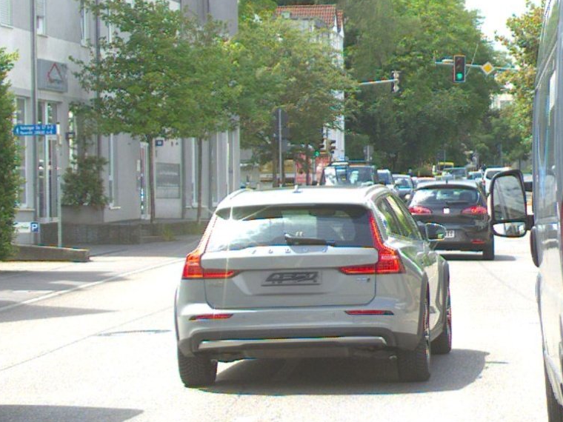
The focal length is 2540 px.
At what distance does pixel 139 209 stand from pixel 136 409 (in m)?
51.5

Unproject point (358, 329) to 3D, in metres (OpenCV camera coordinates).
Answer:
(0.53, 0.82, 17.70)

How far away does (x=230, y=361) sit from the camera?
18.7 m

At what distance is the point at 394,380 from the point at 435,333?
120 centimetres

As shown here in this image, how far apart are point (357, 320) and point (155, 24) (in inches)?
1814

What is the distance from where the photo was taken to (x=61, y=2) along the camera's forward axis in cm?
6151

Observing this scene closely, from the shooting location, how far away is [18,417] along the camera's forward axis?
16.8 m

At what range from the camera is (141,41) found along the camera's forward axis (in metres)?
63.0

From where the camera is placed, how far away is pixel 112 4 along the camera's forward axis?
6618 centimetres

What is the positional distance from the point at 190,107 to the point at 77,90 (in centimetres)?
286

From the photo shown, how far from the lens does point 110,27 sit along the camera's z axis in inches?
2606

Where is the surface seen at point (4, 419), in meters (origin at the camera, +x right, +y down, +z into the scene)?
(-1.80, 1.35, 16.63)

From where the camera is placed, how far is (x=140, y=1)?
206 ft

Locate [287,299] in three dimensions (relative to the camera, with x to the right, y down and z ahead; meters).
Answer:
(0.05, 0.62, 17.83)

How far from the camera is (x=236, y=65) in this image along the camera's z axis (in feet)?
209

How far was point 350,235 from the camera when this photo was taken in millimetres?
19636
